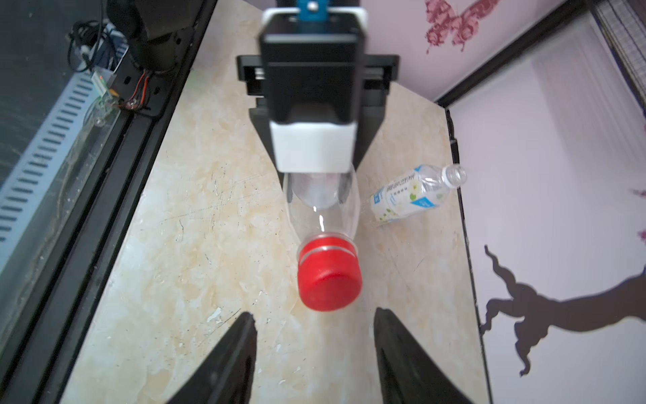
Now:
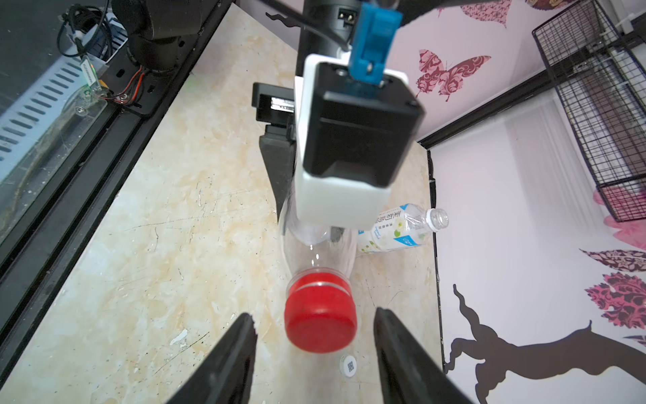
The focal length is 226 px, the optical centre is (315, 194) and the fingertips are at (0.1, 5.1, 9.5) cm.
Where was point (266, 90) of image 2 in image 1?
[249, 61]
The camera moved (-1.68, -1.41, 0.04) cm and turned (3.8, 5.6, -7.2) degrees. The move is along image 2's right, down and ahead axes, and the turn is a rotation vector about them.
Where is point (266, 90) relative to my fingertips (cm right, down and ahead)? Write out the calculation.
In image 1: (249, 61)
Lens distortion: small, but non-square pixels can throw off triangulation
Depth ~ 13.9 cm
Right of the camera ~ -2.9 cm
Down from the camera ~ -5.9 cm
From the fingertips = (right, down, depth) - fingertips = (-2.9, -5.9, 13.9) - (0.1, 5.1, 9.5) = (-3.0, -11.0, 4.4) cm
Between the fingers? no
